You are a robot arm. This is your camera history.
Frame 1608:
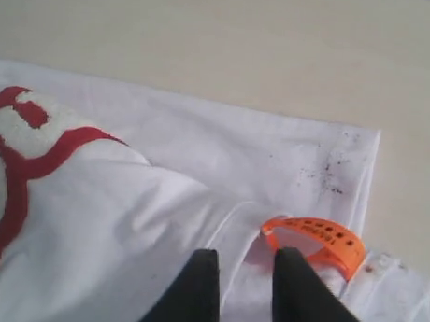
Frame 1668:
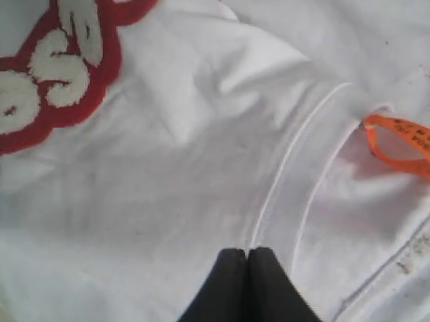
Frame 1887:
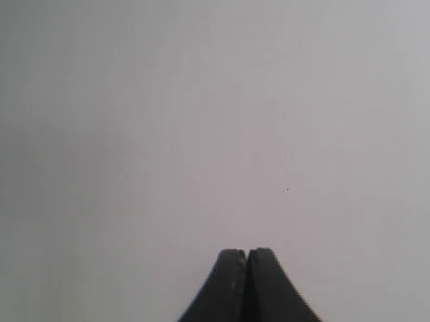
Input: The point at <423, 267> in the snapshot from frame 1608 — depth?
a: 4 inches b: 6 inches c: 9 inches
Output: c
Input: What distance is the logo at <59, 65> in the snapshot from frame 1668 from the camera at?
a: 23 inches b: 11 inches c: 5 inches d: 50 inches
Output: b
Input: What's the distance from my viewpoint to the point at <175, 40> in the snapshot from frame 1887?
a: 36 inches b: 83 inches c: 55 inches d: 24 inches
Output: d
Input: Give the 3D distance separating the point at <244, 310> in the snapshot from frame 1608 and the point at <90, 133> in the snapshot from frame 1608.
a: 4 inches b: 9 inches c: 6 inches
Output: c
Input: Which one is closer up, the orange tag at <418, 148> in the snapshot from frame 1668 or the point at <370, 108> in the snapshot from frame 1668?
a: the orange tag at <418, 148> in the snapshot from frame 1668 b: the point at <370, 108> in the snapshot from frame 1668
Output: a
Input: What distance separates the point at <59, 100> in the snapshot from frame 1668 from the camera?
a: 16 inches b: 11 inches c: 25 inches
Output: b
